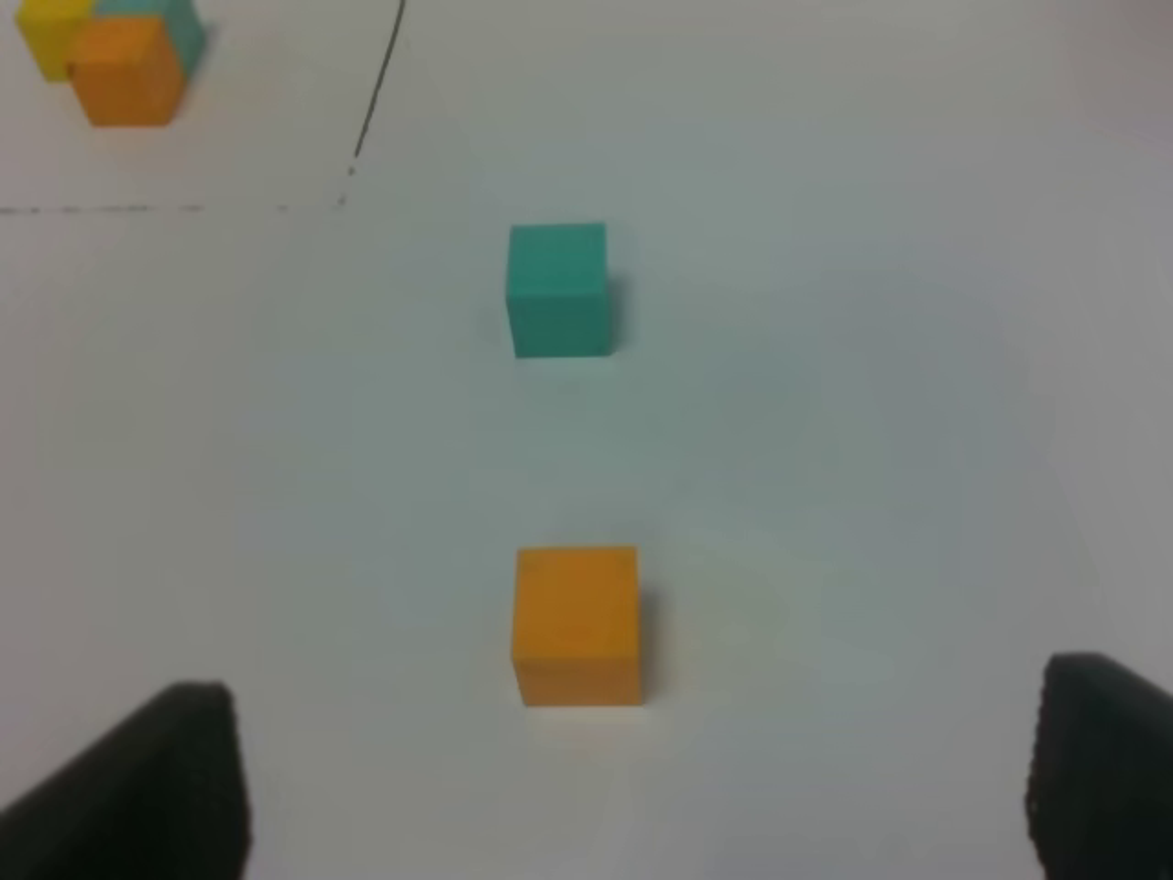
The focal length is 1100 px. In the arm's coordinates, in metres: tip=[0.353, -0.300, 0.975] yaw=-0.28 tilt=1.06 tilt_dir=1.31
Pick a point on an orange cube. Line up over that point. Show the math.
Orange cube: at (576, 622)
Spot straight below the gripper: below the image
Offset right in the image ≈ -0.014 m
Offset up in the image ≈ 0.123 m
Image right, in the arm's axes = (cos(yaw), sin(yaw)) = (cos(-0.28), sin(-0.28)) = (0.961, -0.276)
Image up, in the arm's axes = (-sin(yaw), cos(yaw)) = (0.276, 0.961)
Move = offset right × image right + offset up × image up = -0.014 × (0.961, -0.276) + 0.123 × (0.276, 0.961) = (0.020, 0.122) m
Goal = tip + move = (0.353, -0.300) + (0.020, 0.122) = (0.373, -0.178) m
Distance to move = √(0.020² + 0.122²) = 0.124 m
Lined up to begin with (within 0.02 m)? 0.124 ≥ 0.02, so no
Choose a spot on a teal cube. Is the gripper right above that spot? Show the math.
Teal cube: at (558, 286)
Spot straight below the gripper: below the image
Offset right in the image ≈ -0.022 m
Offset up in the image ≈ 0.275 m
Image right, in the arm's axes = (cos(yaw), sin(yaw)) = (cos(-0.28), sin(-0.28)) = (0.961, -0.276)
Image up, in the arm's axes = (-sin(yaw), cos(yaw)) = (0.276, 0.961)
Move = offset right × image right + offset up × image up = -0.022 × (0.961, -0.276) + 0.275 × (0.276, 0.961) = (0.055, 0.270) m
Goal = tip + move = (0.353, -0.300) + (0.055, 0.270) = (0.408, -0.030) m
Distance to move = √(0.055² + 0.270²) = 0.276 m
Lined up (within 0.02 m)? 0.276 ≥ 0.02, so no
